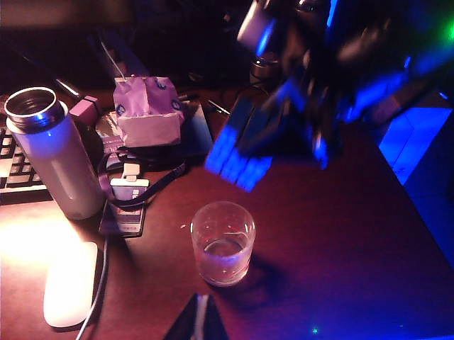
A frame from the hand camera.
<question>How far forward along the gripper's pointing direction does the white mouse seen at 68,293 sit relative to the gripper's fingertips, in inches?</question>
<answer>8.5in forward.</answer>
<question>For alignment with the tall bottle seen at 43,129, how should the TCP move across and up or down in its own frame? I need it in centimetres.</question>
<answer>Go 20.6cm to the left and 5.6cm down.</answer>
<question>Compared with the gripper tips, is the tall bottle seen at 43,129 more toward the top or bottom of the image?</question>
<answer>The tall bottle seen at 43,129 is closer to the top edge than the gripper tips.</answer>
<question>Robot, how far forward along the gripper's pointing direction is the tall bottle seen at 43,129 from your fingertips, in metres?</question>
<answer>Around 0.274m forward.</answer>
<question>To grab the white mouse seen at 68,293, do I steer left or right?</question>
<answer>Pretty sure it's left.</answer>
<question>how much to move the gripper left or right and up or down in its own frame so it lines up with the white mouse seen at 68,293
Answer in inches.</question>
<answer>Go 7.9in to the left and 10.0in down.</answer>
